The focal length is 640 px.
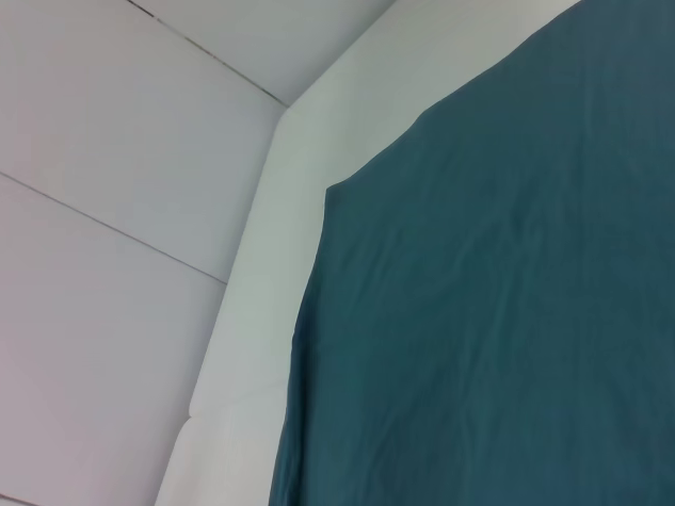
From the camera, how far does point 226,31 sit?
1.106m

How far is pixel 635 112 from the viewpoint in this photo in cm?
45.3

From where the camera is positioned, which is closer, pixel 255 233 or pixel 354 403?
pixel 354 403

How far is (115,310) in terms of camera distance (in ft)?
3.074

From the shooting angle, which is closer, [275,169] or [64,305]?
[64,305]

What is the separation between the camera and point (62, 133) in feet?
3.181

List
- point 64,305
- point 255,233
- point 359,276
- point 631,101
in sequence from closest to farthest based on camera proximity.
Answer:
point 631,101, point 359,276, point 64,305, point 255,233

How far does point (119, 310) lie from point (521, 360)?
0.671 meters

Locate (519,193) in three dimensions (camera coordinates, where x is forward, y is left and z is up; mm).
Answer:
(518, -146, 48)

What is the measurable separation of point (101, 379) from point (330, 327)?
39.4cm

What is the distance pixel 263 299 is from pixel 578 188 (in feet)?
1.654

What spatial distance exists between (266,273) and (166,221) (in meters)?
0.219

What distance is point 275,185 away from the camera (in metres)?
1.073

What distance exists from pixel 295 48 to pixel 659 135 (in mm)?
795

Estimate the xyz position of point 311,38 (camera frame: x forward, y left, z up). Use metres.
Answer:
(1.091, 0.043, 0.360)

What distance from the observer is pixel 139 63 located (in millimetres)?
1076

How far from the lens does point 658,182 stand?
1.334ft

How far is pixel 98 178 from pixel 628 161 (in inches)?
30.70

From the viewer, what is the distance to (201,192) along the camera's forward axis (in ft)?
3.551

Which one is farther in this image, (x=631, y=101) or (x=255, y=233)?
(x=255, y=233)

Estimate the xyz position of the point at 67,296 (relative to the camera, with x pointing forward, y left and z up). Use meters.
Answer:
(0.905, 0.373, -0.061)

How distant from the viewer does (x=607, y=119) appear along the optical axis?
473 mm

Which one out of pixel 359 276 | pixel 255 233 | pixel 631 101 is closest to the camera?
pixel 631 101
